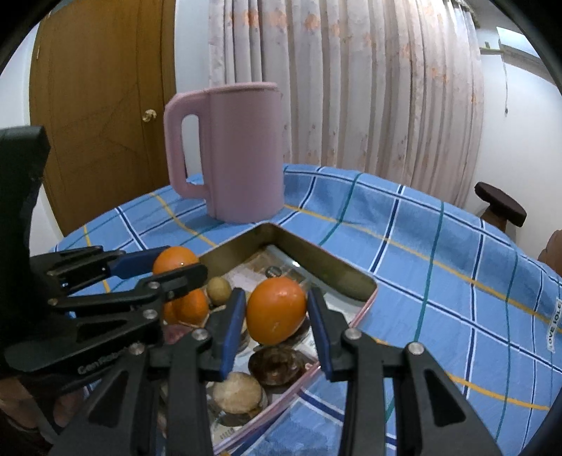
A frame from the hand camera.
Let me know whether pixel x=218, y=91 is farther from the camera than 6 inches. Write 1 for yes and 0 for no.
=> 1
How far are pixel x=391, y=101 and pixel x=383, y=200 from each other? Answer in inches.
=> About 43.7 inches, straight-line.
If I'm looking through this camera, how far away is pixel x=172, y=142? Answer in inches.
=> It's 9.7 inches away.
Is pixel x=204, y=179 at a shallower depth than pixel x=391, y=101? Write 1 for yes and 0 for no.
=> 1
